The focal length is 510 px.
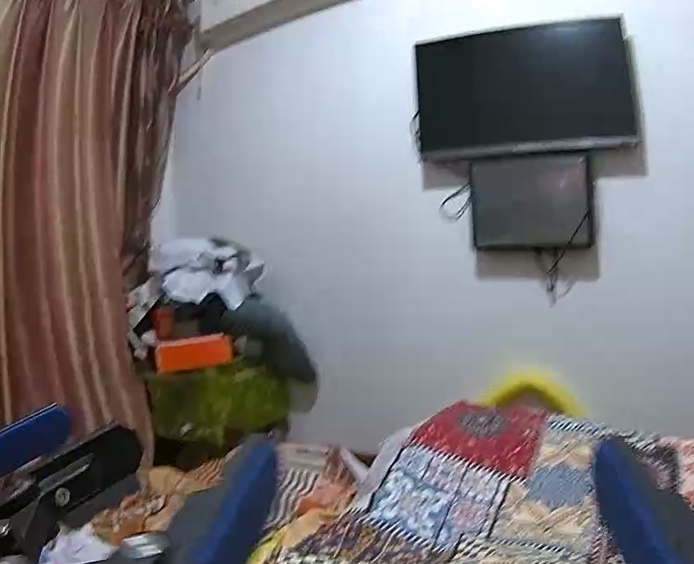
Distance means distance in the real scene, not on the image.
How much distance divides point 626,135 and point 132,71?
216.1cm

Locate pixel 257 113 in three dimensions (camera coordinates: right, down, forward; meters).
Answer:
(-0.414, -0.744, 2.142)

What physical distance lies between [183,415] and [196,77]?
162.1cm

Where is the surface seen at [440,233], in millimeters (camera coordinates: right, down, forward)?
(324, -170, 1740)

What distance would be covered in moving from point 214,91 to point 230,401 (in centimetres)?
144.7

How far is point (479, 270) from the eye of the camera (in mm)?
1677

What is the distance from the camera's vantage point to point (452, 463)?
0.88m

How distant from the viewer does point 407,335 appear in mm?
1839

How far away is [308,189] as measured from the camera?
2.02 meters

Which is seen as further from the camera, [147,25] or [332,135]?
[147,25]

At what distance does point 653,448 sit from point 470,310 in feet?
3.04

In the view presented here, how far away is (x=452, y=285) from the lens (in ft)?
5.68

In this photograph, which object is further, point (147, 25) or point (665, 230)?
point (147, 25)

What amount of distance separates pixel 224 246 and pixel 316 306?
1.445 ft

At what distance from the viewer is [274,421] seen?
2028mm

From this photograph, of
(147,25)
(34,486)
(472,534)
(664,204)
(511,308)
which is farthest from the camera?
(147,25)

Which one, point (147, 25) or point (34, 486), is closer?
point (34, 486)

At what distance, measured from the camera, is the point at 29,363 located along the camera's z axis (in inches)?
65.82

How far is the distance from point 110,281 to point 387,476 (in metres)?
1.61

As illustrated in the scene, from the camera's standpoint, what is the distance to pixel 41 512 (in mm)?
119

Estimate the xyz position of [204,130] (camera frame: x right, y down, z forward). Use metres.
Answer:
(-0.709, -0.732, 2.322)

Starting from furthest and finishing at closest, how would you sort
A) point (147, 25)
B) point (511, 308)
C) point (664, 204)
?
point (147, 25), point (511, 308), point (664, 204)

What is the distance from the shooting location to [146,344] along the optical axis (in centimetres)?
187.5
